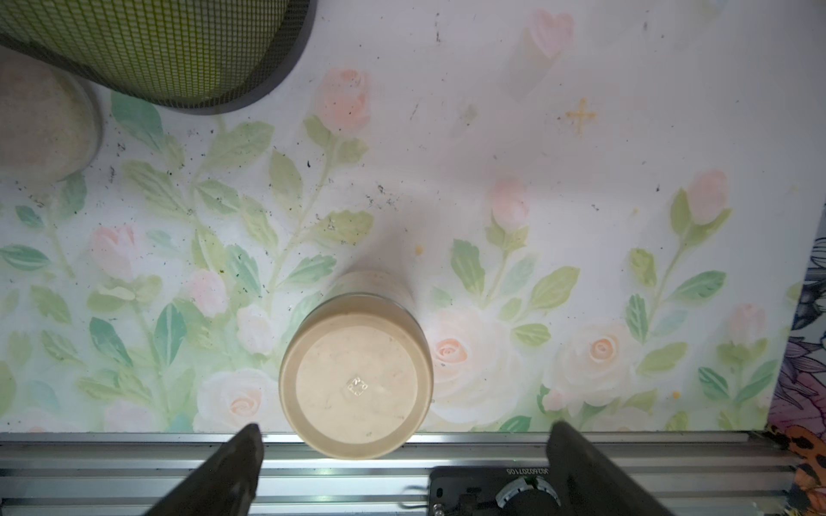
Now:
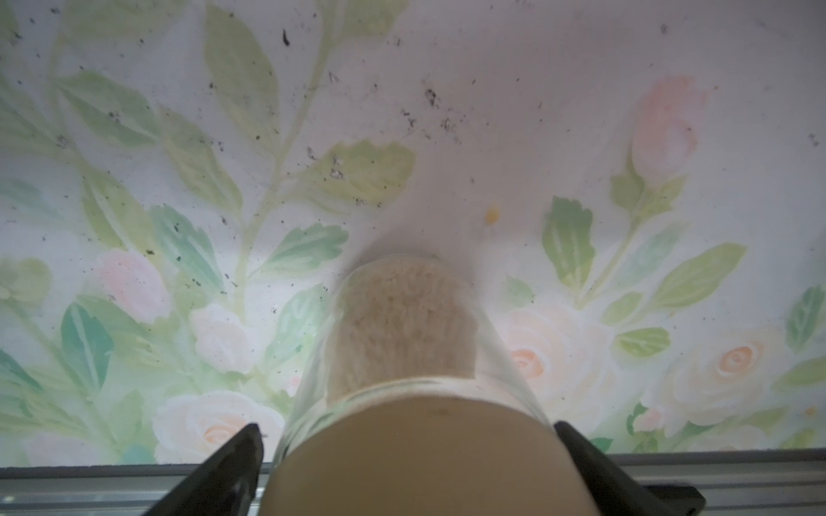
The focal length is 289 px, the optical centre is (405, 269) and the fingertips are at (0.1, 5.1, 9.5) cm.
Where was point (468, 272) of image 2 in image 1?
[408, 284]
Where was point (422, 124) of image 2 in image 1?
[376, 202]
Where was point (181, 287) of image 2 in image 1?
[235, 293]
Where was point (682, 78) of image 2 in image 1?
[512, 179]
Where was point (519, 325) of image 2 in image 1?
[445, 321]
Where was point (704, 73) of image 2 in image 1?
[522, 177]
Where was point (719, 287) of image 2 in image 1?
[571, 295]
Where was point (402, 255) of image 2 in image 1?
[364, 271]
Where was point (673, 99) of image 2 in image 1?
[509, 188]
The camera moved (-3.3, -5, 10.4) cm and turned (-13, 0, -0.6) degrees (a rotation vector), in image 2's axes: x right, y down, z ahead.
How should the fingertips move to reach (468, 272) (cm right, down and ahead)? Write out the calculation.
In image 1: (408, 284)
Lens distortion: small
Without the rotation = (408, 284) rotated by (13, 0, 0.6) degrees = (408, 218)
Parallax in x = 408 - 468 = -60 px
Pixels from centre = 408 - 405 = 3 px
Depth = (focal length · move right - pixels from centre · move ahead) / parallax = (289 · (-3.3) - 3 · 10.4) / (-60) = (-953.7 - 31.2) / (-60) = -984.9 / (-60) = 16.4 cm
Right of the camera = (x - centre x) · depth / focal length = (468 - 405) · 16.4 / 289 = 3.6 cm
Down from the camera = (y - centre y) · depth / focal length = (272 - 269) · 16.4 / 289 = 0.2 cm
Offset = (right, down, depth) - fingertips = (3.6, 0.2, 16.4) - (0.1, 5.1, 9.5) = (3.5, -4.9, 6.9) cm
If I closed now, would that point be between the fingertips? no
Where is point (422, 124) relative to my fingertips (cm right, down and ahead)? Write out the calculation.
In image 1: (376, 202)
Lens distortion: small
Without the rotation = (376, 202) rotated by (13, 0, 0.6) degrees = (375, 127)
Parallax in x = 375 - 422 = -47 px
Pixels from centre = 375 - 405 = -30 px
Depth = (focal length · move right - pixels from centre · move ahead) / parallax = (289 · (-3.3) - (-30) · 10.4) / (-47) = (-953.7 - (-312)) / (-47) = -641.7 / (-47) = 13.7 cm
Right of the camera ≈ 0.8 cm
Down from the camera ≈ -6.4 cm
Offset = (right, down, depth) - fingertips = (0.8, -6.4, 13.7) - (0.1, 5.1, 9.5) = (0.7, -11.5, 4.2) cm
If I closed now, would that point be between the fingertips? no
